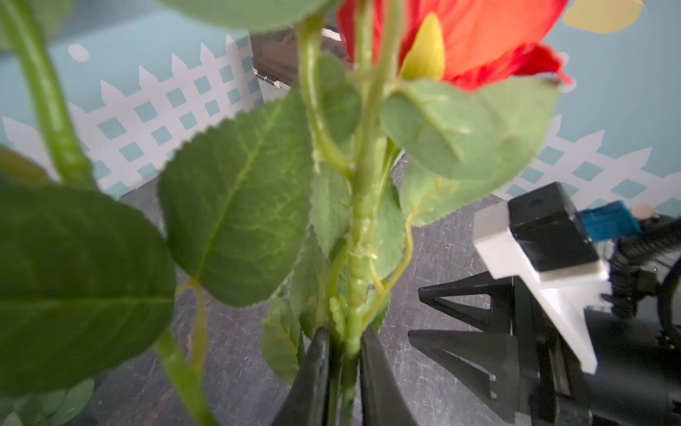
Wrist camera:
Q: The surface at x=572, y=314 vs the surface at x=195, y=100, which is nearer the lens? Answer in a sentence.
A: I'd say the surface at x=572, y=314.
Q: Tell which is farther away: the surface at x=77, y=80 or the surface at x=506, y=400. Tell me briefly.
A: the surface at x=77, y=80
Q: What's farther from the viewpoint: the surface at x=551, y=311 or the surface at x=144, y=171? Tell me briefly.
A: the surface at x=144, y=171
Q: From this vantage point, how far off is the surface at x=112, y=147? Roughly is fine. Tell me briefly.
A: Looks like 17 inches.
Q: How far apart are the surface at x=551, y=311 and the surface at x=506, y=400 in real space, point to point? Roughly is fine. Answer in a sentence.
A: They're about 3 inches apart.
